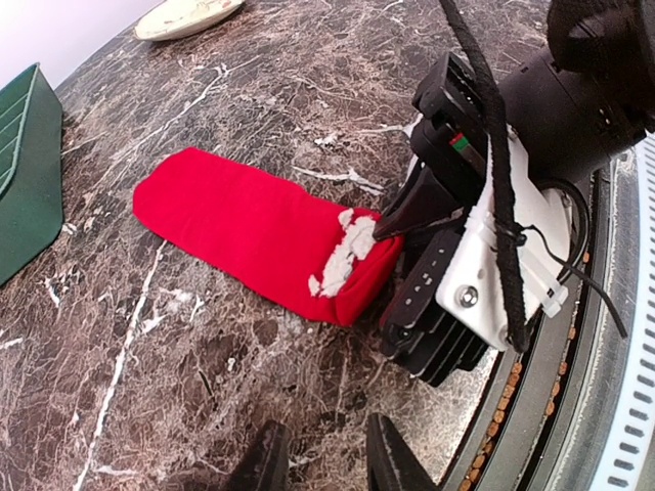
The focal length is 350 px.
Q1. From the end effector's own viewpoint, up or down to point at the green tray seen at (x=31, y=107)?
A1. Up

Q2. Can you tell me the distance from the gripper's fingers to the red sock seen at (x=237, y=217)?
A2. 17.5 cm

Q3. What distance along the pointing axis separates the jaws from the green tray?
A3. 23.9 cm

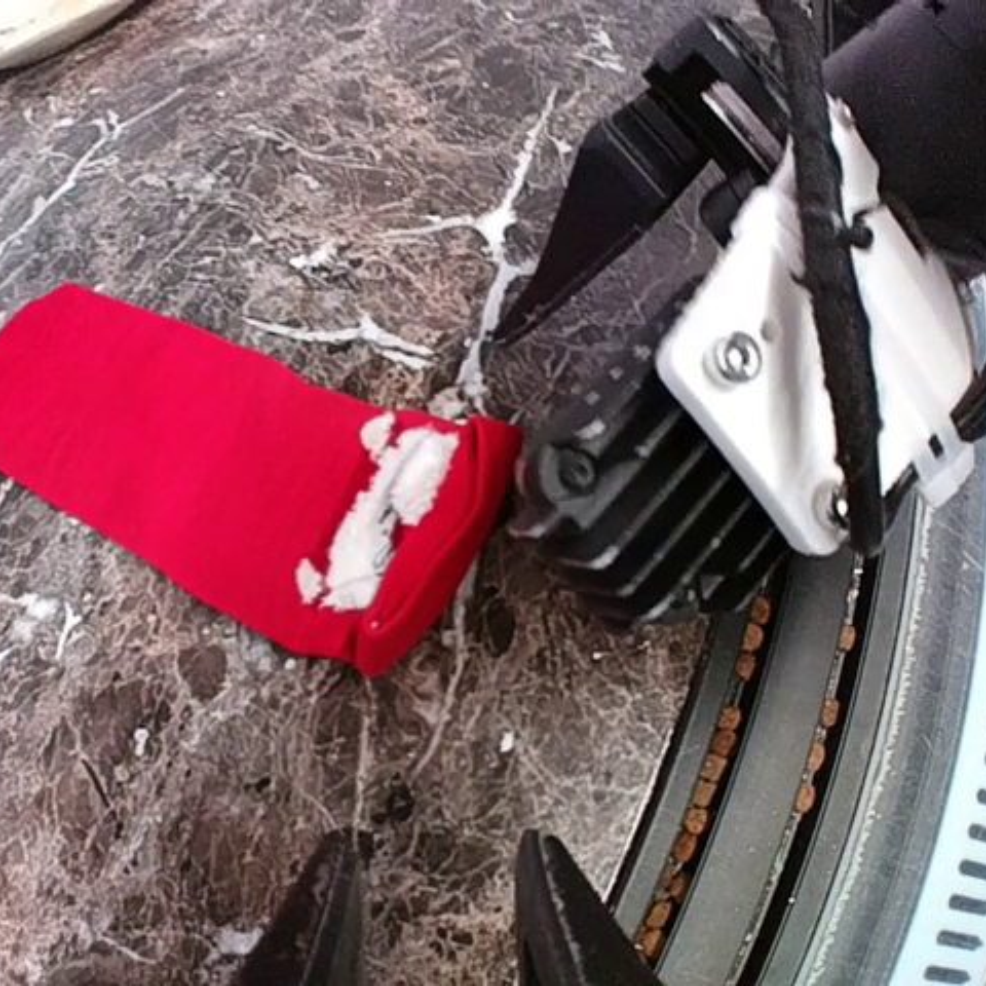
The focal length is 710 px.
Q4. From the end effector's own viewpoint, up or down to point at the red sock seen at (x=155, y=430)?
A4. Up

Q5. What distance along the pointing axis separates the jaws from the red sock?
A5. 14.9 cm

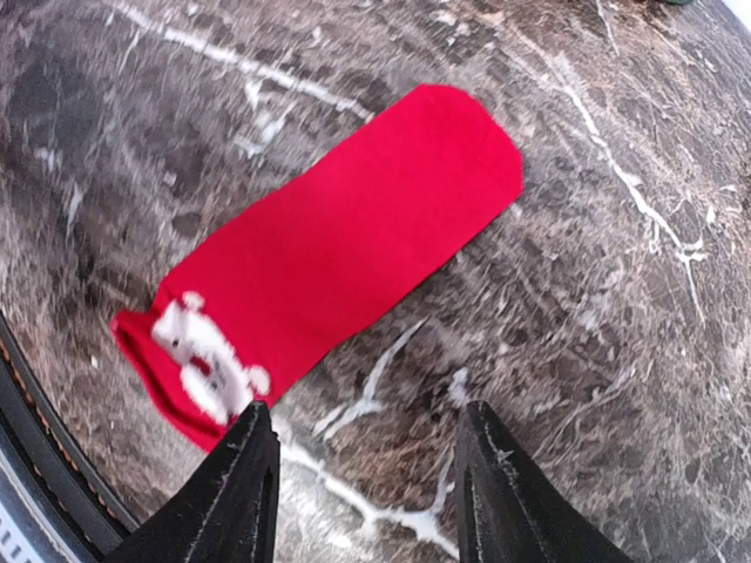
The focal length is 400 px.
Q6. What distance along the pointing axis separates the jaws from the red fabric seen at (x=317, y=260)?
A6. 10.3 cm

